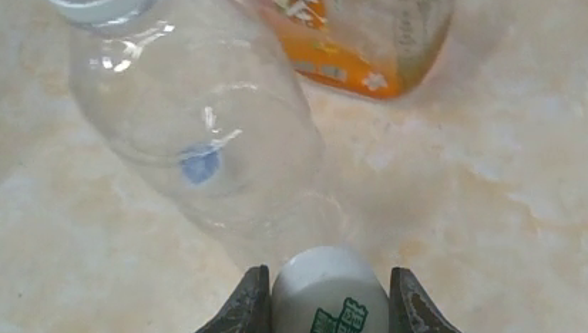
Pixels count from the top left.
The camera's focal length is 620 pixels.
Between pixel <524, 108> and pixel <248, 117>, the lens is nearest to pixel <248, 117>.
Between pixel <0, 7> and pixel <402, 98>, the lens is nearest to pixel <402, 98>.
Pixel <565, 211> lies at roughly 28.7 cm from the camera.
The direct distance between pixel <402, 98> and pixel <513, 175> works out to 7.7 cm.
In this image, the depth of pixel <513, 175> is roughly 30.4 cm.
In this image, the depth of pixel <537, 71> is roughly 32.8 cm.
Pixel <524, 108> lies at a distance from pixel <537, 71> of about 2.5 cm.
